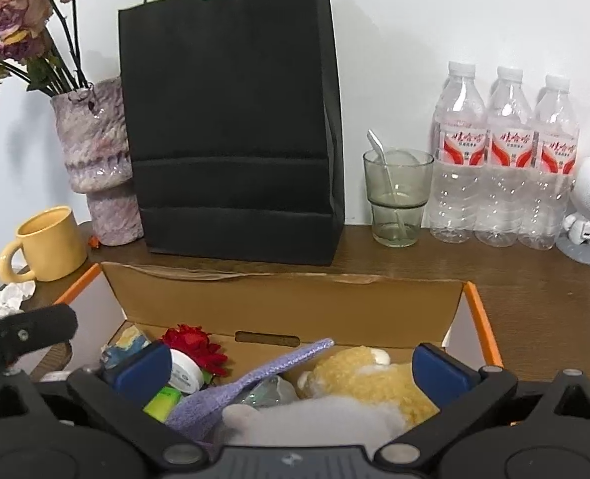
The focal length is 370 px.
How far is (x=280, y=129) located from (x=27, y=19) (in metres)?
0.332

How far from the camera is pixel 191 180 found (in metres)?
0.428

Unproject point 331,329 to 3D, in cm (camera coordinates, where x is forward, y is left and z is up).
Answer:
(30.2, -3.1, -7.4)

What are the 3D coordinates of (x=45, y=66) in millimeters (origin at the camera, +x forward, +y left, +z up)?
(374, 333, 237)

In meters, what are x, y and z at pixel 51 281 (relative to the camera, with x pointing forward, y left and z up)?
(0.440, 0.344, -0.055)

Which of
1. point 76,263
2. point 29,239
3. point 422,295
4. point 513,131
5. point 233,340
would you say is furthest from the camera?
point 76,263

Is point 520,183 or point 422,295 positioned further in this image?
point 520,183

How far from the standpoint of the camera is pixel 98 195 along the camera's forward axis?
0.479 m

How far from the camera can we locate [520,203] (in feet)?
1.326

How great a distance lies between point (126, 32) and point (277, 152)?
24.4 centimetres

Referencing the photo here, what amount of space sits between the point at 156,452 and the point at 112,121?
0.482 metres

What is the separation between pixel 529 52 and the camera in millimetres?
354

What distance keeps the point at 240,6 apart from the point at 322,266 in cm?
30.5

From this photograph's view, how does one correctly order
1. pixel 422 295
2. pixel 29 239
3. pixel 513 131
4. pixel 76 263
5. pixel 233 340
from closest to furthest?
1. pixel 422 295
2. pixel 233 340
3. pixel 513 131
4. pixel 29 239
5. pixel 76 263

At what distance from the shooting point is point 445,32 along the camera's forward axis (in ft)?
1.237

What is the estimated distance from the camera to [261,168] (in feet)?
1.305

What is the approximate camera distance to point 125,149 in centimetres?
46.0

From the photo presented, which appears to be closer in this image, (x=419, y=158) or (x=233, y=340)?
(x=233, y=340)

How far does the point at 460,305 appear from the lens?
261 millimetres

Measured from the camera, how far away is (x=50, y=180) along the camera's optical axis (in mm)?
640

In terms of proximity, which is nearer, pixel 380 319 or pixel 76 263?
pixel 380 319

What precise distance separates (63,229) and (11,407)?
0.452 m

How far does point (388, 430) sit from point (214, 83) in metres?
0.362
